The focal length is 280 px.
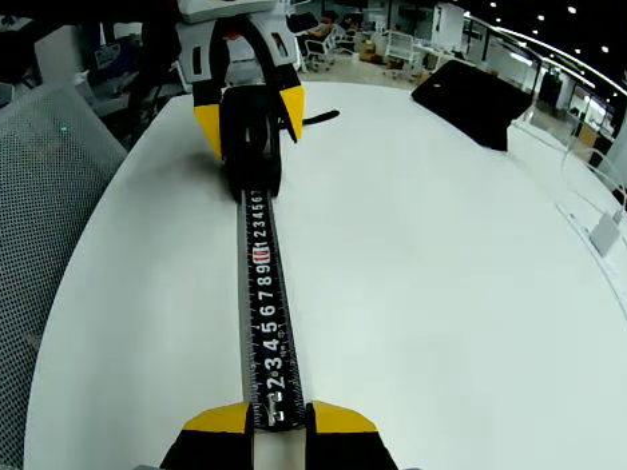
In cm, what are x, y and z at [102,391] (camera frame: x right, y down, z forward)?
(-11.5, 8.5, 10.5)

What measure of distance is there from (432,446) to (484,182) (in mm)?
292

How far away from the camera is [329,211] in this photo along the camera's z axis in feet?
0.733

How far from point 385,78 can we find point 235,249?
3752mm

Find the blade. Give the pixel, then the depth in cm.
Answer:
(262, 299), 15.2 cm

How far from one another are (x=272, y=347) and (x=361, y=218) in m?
0.127

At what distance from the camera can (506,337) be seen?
0.499ft

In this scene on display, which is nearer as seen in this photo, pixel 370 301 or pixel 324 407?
pixel 324 407

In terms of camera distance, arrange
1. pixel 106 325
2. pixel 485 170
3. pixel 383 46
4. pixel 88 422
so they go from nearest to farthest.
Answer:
pixel 88 422, pixel 106 325, pixel 485 170, pixel 383 46

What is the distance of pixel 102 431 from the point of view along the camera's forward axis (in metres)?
0.089

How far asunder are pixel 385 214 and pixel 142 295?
0.191m

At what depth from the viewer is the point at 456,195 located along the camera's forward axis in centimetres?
26.1

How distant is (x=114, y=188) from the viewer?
243mm

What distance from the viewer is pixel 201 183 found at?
0.806 feet

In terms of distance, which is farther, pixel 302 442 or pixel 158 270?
pixel 158 270

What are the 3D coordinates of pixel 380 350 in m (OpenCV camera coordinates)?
(0.038, 0.062, 0.144)

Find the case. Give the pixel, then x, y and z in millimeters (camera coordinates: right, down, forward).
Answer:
(249,140), at (-48, -74, 208)

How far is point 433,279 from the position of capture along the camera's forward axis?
7.17 inches

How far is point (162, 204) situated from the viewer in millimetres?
222
